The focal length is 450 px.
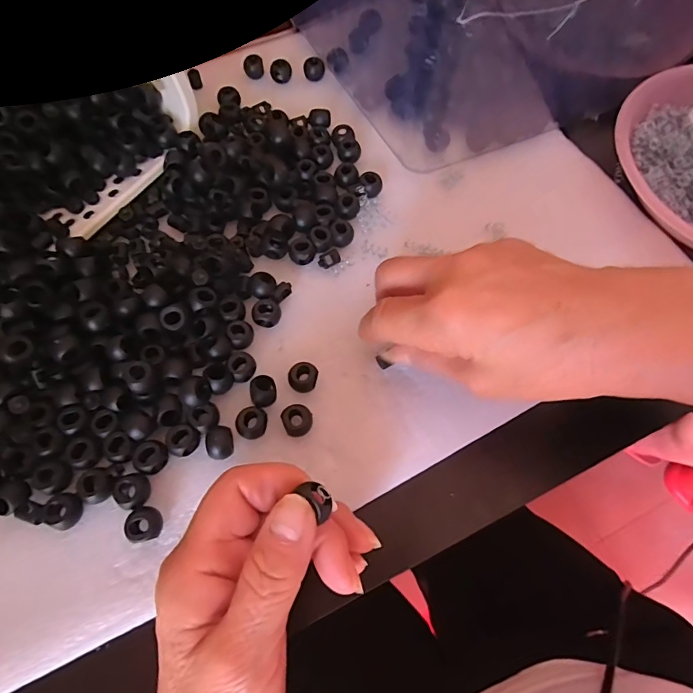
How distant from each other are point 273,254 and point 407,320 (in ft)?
0.415

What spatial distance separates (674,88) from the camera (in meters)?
0.350

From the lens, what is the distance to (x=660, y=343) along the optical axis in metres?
0.173

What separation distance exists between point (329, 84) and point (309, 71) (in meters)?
0.020

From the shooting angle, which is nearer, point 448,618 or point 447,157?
point 447,157

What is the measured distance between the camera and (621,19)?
35.9cm

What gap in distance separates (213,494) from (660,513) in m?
1.037

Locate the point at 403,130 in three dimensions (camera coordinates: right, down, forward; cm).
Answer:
(4.3, -16.2, 33.9)

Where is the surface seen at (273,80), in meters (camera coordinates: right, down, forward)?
(-0.061, -0.220, 0.373)

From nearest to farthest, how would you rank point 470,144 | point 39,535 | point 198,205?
1. point 39,535
2. point 198,205
3. point 470,144

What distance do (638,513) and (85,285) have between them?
3.525ft

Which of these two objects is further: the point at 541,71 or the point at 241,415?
the point at 541,71

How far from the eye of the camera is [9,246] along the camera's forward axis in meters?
0.264

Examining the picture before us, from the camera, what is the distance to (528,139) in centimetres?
34.7

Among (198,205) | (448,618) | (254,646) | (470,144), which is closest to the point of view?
(254,646)

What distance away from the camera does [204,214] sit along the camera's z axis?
0.307 meters

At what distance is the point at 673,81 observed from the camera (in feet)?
1.139

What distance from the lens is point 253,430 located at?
0.249m

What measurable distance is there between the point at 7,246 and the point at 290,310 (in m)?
0.168

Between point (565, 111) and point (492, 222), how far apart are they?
129 millimetres

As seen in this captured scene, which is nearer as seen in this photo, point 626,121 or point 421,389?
point 421,389

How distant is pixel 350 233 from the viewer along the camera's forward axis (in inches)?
11.91

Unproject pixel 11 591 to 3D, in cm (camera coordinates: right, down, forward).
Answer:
(-16.7, 12.2, 22.5)
